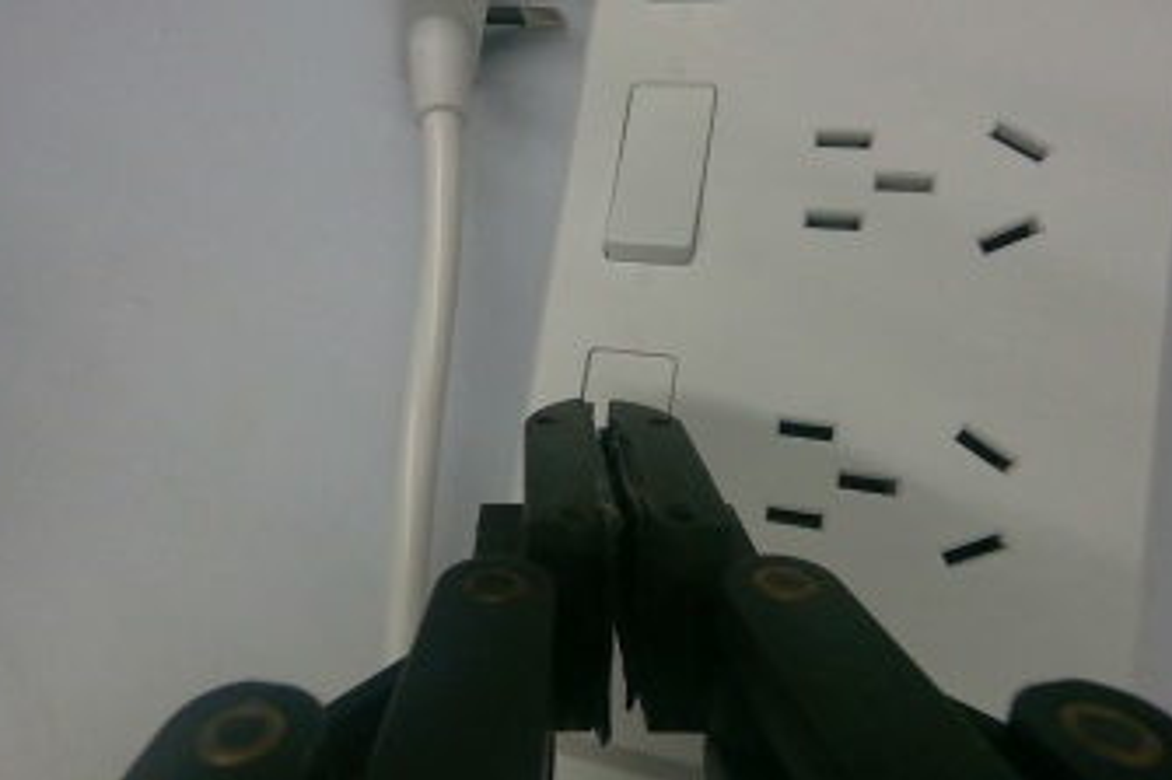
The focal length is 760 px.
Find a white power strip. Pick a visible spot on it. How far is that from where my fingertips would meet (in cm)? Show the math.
Where the fingertips would meet: at (590, 463), depth ≈ 11.2 cm
White power strip: at (883, 302), depth ≈ 10.9 cm
Forward = object depth - fingertip depth = 10.9 - 11.2 = -0.3 cm
Right of the fingertips ≈ 4.2 cm
Down from the fingertips ≈ -2.3 cm
Total distance = √(forward² + right² + down²) = √((-0.3)² + 4.2² + (-2.3)²) = 4.8 cm
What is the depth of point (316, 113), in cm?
17.0
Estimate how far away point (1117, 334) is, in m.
0.100
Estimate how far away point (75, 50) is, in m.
0.193
